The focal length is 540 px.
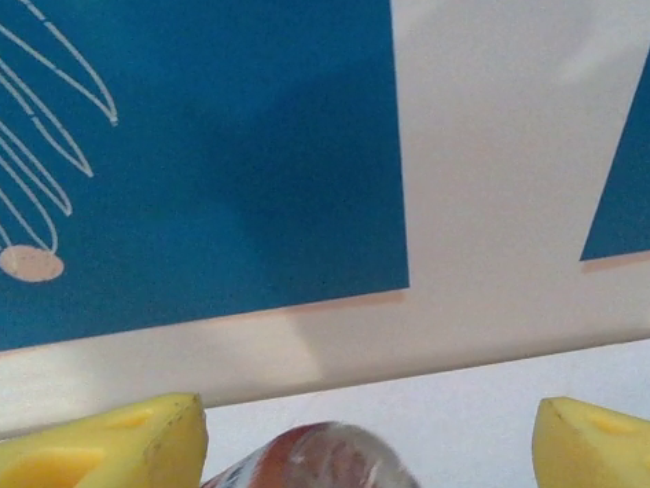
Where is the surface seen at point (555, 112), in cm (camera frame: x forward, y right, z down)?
(27.2, 12.1, -6.9)

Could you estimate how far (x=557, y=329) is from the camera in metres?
0.45

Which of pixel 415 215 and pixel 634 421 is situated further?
pixel 415 215

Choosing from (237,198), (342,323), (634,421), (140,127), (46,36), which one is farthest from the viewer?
(342,323)

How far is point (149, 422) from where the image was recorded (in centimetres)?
8.1

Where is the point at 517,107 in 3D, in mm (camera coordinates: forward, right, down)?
(269, 99, -70)

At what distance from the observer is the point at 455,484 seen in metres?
0.42

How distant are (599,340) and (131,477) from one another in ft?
1.61

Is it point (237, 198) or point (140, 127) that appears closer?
point (140, 127)

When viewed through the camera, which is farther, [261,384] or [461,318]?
[261,384]

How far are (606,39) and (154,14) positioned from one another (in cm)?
20.2

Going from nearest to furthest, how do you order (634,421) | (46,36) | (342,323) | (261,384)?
1. (634,421)
2. (46,36)
3. (342,323)
4. (261,384)

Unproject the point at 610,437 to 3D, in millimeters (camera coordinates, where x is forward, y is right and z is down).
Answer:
(72, 40, 27)

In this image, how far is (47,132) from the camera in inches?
10.35

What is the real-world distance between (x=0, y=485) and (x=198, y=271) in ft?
0.95

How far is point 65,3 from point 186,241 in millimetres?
149

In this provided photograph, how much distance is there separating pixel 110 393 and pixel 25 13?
339 mm

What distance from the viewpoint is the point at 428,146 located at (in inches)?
11.20

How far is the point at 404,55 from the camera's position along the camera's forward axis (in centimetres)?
24.2

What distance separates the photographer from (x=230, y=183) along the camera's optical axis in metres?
0.30

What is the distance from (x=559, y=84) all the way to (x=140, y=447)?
25.6 centimetres

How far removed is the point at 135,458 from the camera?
0.07 meters

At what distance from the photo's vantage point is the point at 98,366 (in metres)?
0.43
